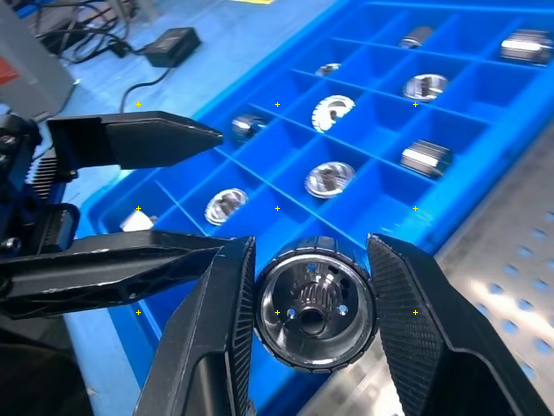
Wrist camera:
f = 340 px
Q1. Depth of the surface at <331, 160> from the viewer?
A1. The camera is 0.257 m from the surface at <331, 160>.

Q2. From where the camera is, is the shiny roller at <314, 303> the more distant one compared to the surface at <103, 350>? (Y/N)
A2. N

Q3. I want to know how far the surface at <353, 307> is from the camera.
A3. About 0.093 m from the camera.

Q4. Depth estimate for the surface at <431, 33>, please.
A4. Its depth is about 0.283 m.

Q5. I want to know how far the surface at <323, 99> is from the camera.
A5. About 0.292 m.

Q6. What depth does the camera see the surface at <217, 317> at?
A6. 0.064 m or so.

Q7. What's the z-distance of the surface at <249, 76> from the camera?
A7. It's about 0.301 m away.

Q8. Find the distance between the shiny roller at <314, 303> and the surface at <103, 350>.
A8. Just about 0.228 m.

